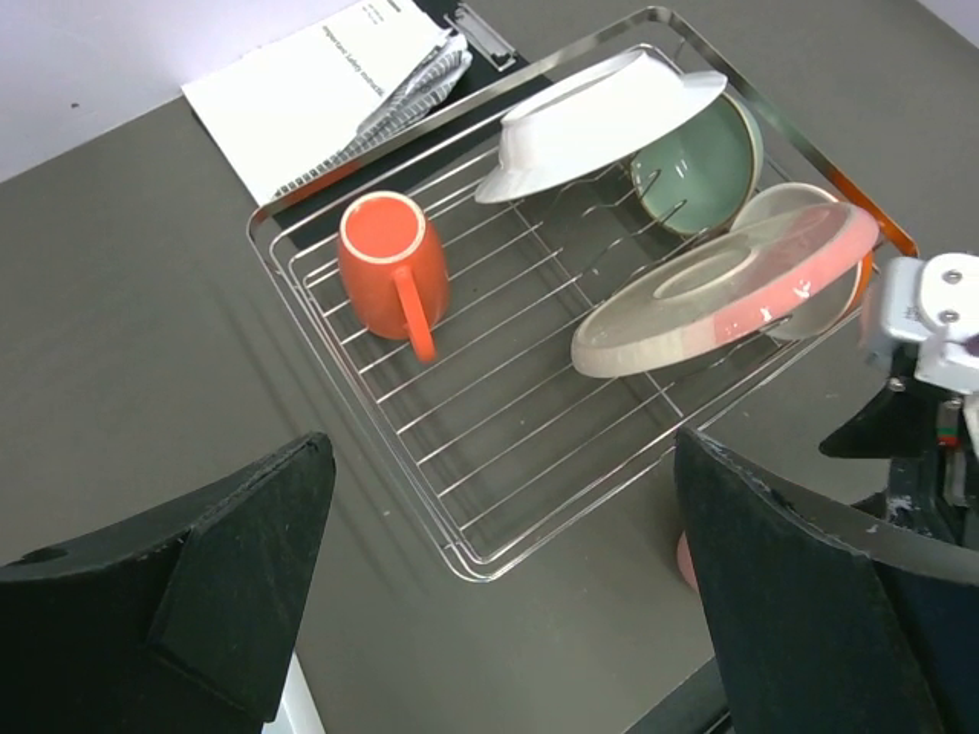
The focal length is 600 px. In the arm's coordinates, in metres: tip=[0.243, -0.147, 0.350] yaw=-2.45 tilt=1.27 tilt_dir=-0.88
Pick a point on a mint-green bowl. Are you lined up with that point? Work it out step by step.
Mint-green bowl: pixel (709, 161)
Where the gripper would land if lowered straight down: (499, 561)
Gap right in the picture: about 0.168 m
Gap up in the picture: about 0.302 m
Picture right, in the arm's axes = (cos(yaw), sin(yaw)) = (cos(-2.45), sin(-2.45)) = (-0.770, -0.638)
Picture up, in the arm's axes = (-sin(yaw), cos(yaw)) = (0.638, -0.770)
Move = gap right * picture right + gap up * picture up = 0.168 * (-0.770, -0.638) + 0.302 * (0.638, -0.770) = (0.063, -0.340) m
New position = tip + move = (0.243, -0.147) + (0.063, -0.340) = (0.306, -0.487) m
Distance to move = sqrt(0.063^2 + (-0.340)^2) = 0.346 m
Lined up (within 0.02 m)? 0.346 >= 0.02, so no
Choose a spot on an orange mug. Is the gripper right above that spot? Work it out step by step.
Orange mug: pixel (392, 259)
Where the gripper would land if lowered straight down: (499, 561)
Gap right in the picture: about -0.072 m
Gap up in the picture: about 0.181 m
Picture right, in the arm's axes = (cos(yaw), sin(yaw)) = (cos(-2.45), sin(-2.45)) = (-0.770, -0.638)
Picture up, in the arm's axes = (-sin(yaw), cos(yaw)) = (0.638, -0.770)
Move = gap right * picture right + gap up * picture up = -0.072 * (-0.770, -0.638) + 0.181 * (0.638, -0.770) = (0.171, -0.093) m
New position = tip + move = (0.243, -0.147) + (0.171, -0.093) = (0.414, -0.240) m
Distance to move = sqrt(0.171^2 + (-0.093)^2) = 0.195 m
Lined up (within 0.02 m)? 0.195 >= 0.02, so no
